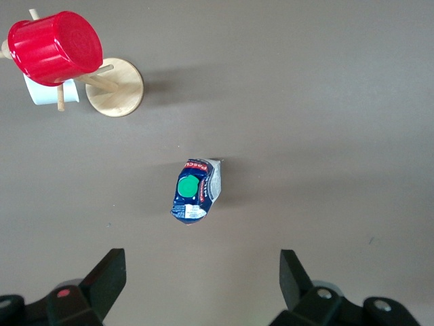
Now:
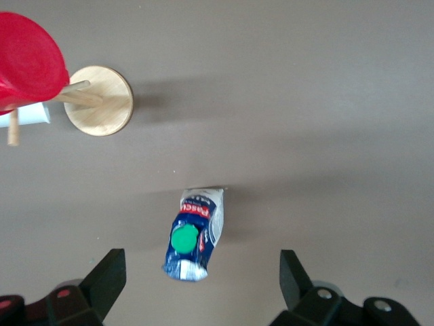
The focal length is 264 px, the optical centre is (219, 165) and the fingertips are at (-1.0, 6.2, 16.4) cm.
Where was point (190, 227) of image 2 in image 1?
[192, 177]
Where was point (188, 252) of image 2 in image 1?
[191, 196]
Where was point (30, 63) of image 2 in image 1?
[81, 45]
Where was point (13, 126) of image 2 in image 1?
[60, 97]
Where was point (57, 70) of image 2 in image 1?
[97, 51]
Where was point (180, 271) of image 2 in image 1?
[184, 212]
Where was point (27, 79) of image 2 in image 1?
[79, 56]
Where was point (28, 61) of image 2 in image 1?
[80, 44]
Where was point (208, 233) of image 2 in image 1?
[207, 189]
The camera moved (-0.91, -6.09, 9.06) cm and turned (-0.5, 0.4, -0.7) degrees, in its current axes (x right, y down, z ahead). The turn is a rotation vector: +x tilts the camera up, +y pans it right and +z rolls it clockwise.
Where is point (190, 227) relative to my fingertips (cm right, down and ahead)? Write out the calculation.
Match in image 1: (192, 177)
Lens distortion: small
With the camera's turn undone = (192, 177) rotated by (0.5, -0.4, 0.7) degrees = (190, 174)
Shift in y = 174 - 227 = -53 px
Pixels from centre = 174 - 165 = 9 px
Depth = (focal length * move down - pixels from centre * move ahead) / shift = (264 * (-6.09) - 9 * 9.06) / (-53) = (-1607.76 - 81.54) / (-53) = -1689.3 / (-53) = 31.9 cm
Right of the camera = (x - centre x) * depth / focal length = (190 - 219) * 31.9 / 264 = -3.5 cm
Down from the camera = (y - centre y) * depth / focal length = (227 - 165) * 31.9 / 264 = 7.5 cm
From the fingertips = (right, down, depth) - fingertips = (-3.5, 7.5, 31.9) - (-1.0, 6.2, 16.4) = (-2.5, 1.3, 15.5) cm
Between the fingers? no
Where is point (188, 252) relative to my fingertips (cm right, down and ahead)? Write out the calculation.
Match in image 1: (191, 196)
Lens distortion: small
With the camera's turn undone = (191, 196) rotated by (0.5, -0.4, 0.7) degrees = (189, 193)
Shift in y = 193 - 252 = -59 px
Pixels from centre = 193 - 165 = 28 px
Depth = (focal length * move down - pixels from centre * move ahead) / shift = (264 * (-6.09) - 28 * 9.06) / (-59) = (-1607.76 - 253.68) / (-59) = -1861.44 / (-59) = 31.5 cm
Right of the camera = (x - centre x) * depth / focal length = (188 - 219) * 31.5 / 264 = -3.7 cm
Down from the camera = (y - centre y) * depth / focal length = (252 - 165) * 31.5 / 264 = 10.4 cm
From the fingertips = (right, down, depth) - fingertips = (-3.7, 10.4, 31.5) - (-1.0, 6.2, 16.4) = (-2.7, 4.2, 15.1) cm
Between the fingers? no
